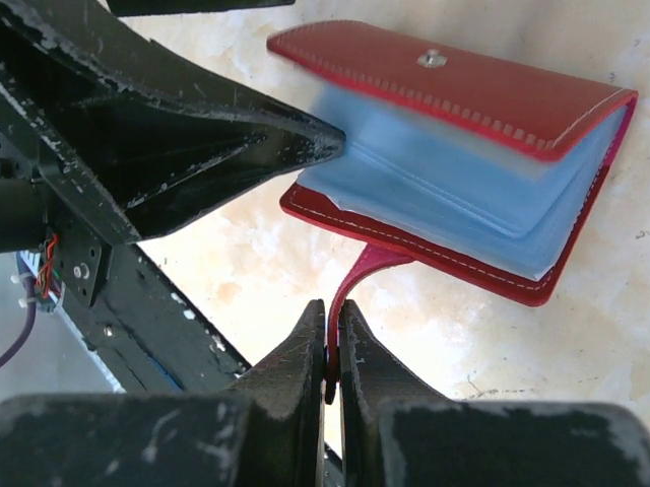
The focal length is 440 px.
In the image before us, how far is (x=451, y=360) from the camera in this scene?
19.6 cm

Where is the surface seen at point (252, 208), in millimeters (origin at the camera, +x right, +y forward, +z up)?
(-42, 258, 20)

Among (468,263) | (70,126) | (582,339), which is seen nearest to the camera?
(70,126)

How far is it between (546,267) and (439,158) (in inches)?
1.83

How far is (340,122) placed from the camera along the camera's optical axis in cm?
16.4

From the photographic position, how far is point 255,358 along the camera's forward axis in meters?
0.275

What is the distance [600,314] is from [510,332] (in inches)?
1.37

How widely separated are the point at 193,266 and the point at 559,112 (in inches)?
9.67

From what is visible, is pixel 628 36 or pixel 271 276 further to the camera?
pixel 271 276

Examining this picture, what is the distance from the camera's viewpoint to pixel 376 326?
0.715ft

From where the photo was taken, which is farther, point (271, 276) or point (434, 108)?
point (271, 276)

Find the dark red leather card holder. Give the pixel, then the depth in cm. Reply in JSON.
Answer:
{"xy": [484, 87], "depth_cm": 12.0}

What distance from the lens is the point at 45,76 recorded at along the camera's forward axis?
0.100 metres

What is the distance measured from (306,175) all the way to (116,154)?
63 millimetres

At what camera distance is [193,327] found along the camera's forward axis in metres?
0.305

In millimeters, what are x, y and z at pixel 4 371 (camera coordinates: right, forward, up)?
(-376, 529, -151)

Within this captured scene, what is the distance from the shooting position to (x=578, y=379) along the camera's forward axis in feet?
0.541

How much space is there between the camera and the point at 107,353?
37.3 centimetres
